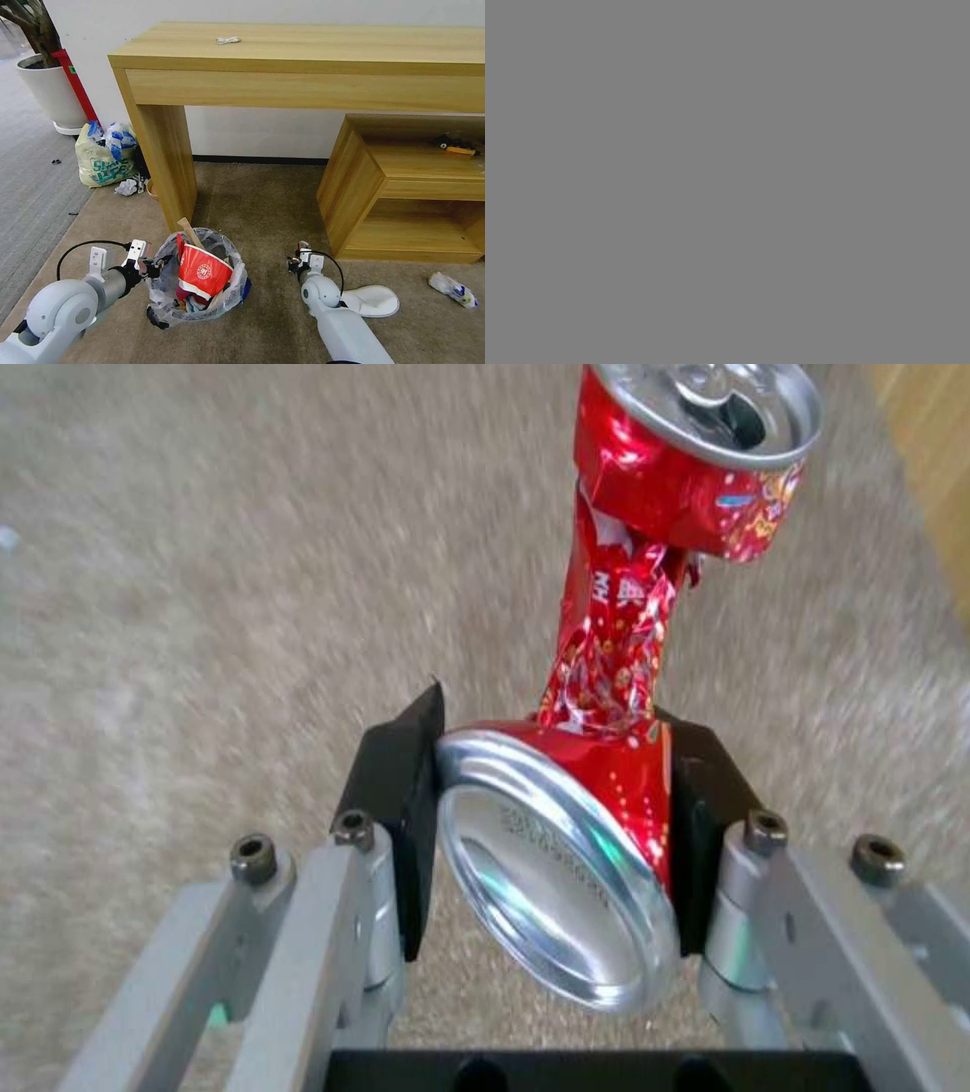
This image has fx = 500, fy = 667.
Between pixel 69,406 and pixel 929,821, the greater distance from the camera belongs to pixel 69,406.
Between pixel 70,476 and pixel 387,563, the greater distance from the camera belongs to pixel 70,476.
Between pixel 435,581 and pixel 99,481, the greater distance from the camera belongs to pixel 99,481.
The distance from the camera to pixel 397,484 is 30.8 cm.
In the real scene, pixel 99,481 and pixel 929,821 are separated by 50.9 cm, point to point.
